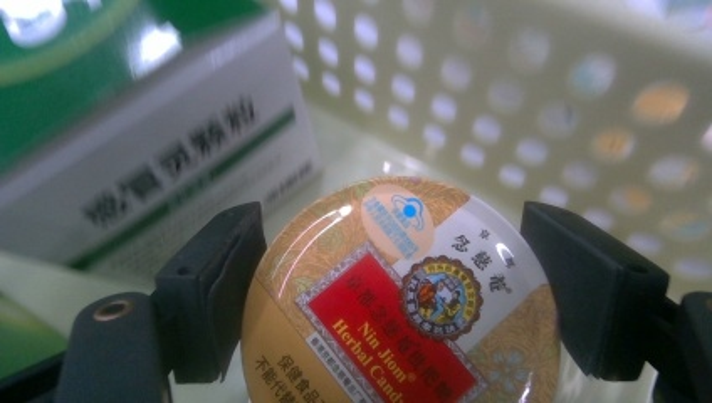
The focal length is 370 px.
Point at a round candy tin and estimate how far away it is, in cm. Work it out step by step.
Position in the image: (395, 309)
Opposite edges: (251, 289), (549, 289)
Size in pixels = 549 - 251 = 298 px
Actual size ≈ 6.0 cm
Depth = focal length × actual size / size in pixels = 370 × 6.0 / 298 = 7.4 cm
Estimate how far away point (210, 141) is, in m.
0.091
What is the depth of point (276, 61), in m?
0.087
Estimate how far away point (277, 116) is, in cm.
10.3
